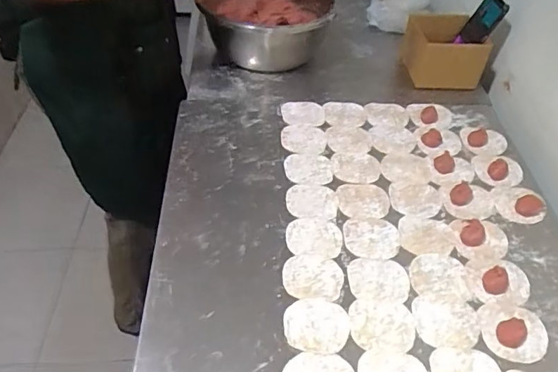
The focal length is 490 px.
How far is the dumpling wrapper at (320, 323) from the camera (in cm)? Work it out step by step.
Opposite edges: (283, 325), (349, 325)
Real size ≈ 8.2 cm
Size in the image = 349 - 283 = 66 px
Depth = focal length × real size / size in the image = 490 × 8.2 / 66 = 60.9 cm
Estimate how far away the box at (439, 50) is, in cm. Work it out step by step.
Opposite edges: (400, 51), (491, 51)
Real size ≈ 18.8 cm
Size in the image = 491 - 400 = 91 px
Depth = focal length × real size / size in the image = 490 × 18.8 / 91 = 101.2 cm
